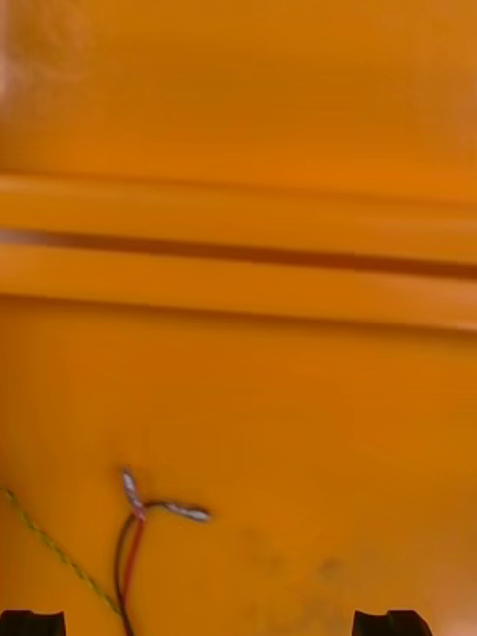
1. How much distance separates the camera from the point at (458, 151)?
9.7 in
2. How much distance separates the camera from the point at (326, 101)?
9.5 in
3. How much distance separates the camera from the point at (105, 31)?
9.2 in
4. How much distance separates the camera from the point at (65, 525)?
10.4 in
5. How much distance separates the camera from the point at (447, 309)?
7.4 in
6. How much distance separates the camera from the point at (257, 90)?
9.4 in
